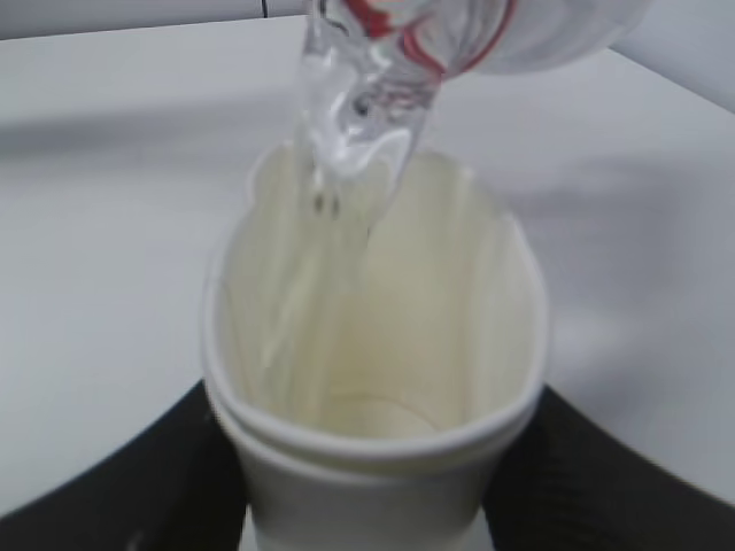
Seen from the camera, the spot at pixel (159, 126) lies at a depth of 42 centimetres.
The actual distance between the spot at pixel (159, 126) and the spot at pixel (144, 387) is close to 26 centimetres.
Looking through the camera, the spot at pixel (709, 116) is about 43 centimetres away.
